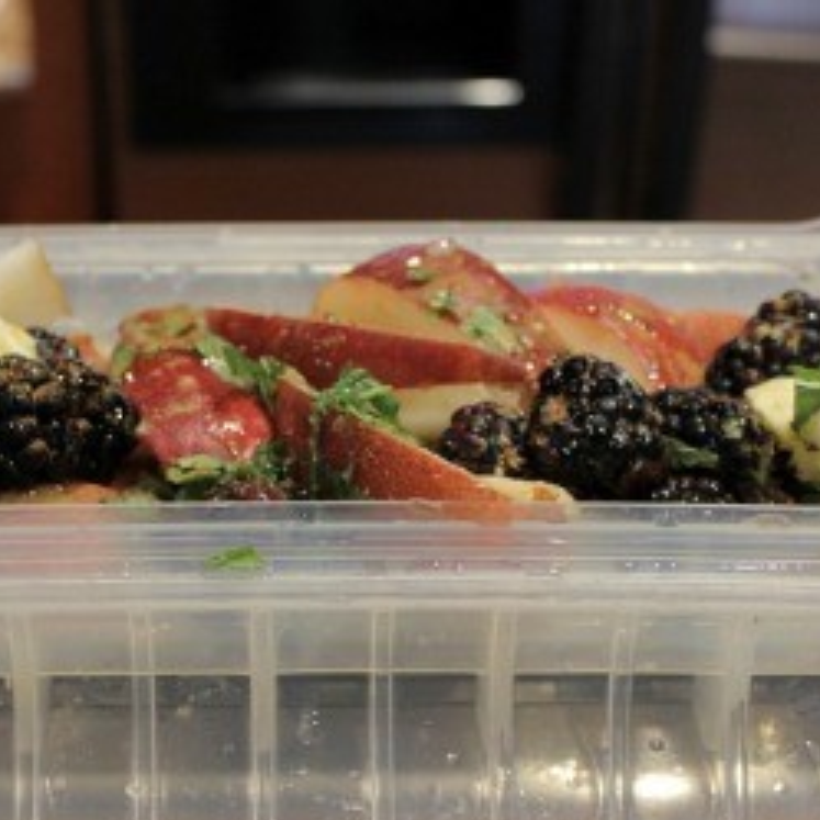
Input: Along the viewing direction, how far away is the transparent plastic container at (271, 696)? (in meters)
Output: 0.379 m, roughly.
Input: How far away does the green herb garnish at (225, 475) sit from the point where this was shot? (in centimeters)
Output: 40.2 cm or so.
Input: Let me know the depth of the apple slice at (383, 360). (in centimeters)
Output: 42.4 cm.
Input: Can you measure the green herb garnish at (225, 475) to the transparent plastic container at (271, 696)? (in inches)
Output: About 1.6 in, straight-line.
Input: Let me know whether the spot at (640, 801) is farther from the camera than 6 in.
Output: Yes
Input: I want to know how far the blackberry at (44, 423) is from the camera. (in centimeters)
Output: About 39.6 cm.
